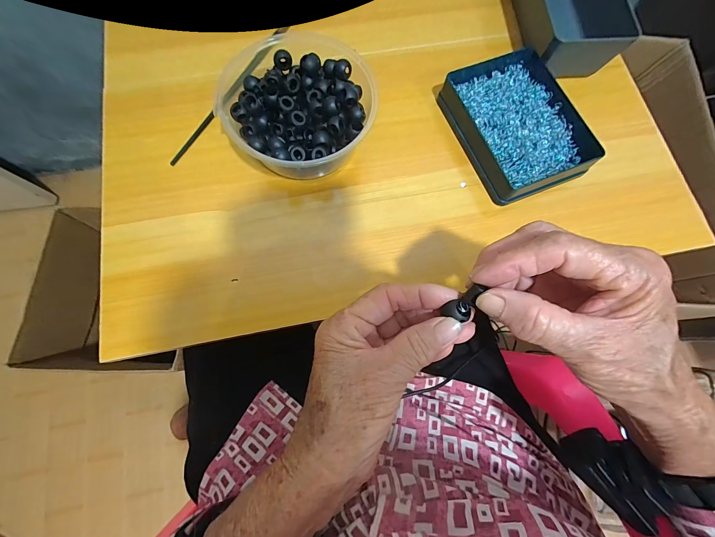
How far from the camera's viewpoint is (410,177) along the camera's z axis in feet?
1.065

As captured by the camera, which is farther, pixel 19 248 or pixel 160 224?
pixel 19 248

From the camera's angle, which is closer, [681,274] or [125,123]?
[125,123]

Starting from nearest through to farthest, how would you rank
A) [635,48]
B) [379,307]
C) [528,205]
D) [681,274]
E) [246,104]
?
1. [379,307]
2. [246,104]
3. [528,205]
4. [681,274]
5. [635,48]

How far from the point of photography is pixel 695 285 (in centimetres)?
55.6

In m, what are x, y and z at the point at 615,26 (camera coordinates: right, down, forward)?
(0.278, -0.260, 0.335)

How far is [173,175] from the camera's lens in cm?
31.8

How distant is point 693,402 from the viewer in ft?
0.541

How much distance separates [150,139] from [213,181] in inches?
3.31

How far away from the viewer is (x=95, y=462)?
0.696m

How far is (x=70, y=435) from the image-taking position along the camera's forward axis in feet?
2.334

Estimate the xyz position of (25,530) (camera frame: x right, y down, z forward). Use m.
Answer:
(-0.708, 0.559, 0.664)

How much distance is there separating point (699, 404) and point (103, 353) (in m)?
0.420

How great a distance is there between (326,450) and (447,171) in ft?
0.929

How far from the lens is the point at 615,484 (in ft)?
0.692

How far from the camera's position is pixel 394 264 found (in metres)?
0.301

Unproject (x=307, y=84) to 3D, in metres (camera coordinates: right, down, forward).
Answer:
(-0.050, -0.183, 0.309)

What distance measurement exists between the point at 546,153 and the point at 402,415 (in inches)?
11.80

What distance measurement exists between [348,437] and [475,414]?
212mm

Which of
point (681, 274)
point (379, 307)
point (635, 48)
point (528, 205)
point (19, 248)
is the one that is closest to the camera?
point (379, 307)

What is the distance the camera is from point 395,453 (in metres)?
0.268

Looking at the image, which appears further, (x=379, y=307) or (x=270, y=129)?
(x=270, y=129)
